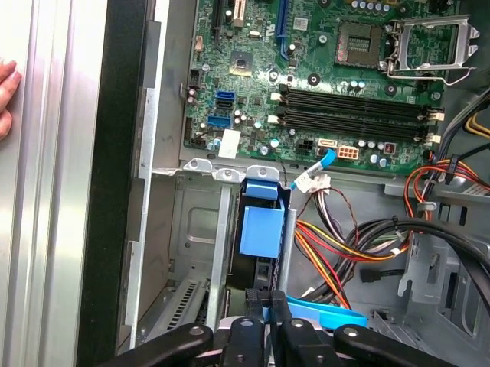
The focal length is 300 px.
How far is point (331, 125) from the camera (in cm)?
29.1
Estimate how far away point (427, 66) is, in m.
0.276
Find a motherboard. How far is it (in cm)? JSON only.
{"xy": [288, 73], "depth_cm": 29.4}
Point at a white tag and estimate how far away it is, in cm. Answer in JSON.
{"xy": [230, 141], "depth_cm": 24.6}
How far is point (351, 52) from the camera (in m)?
0.291
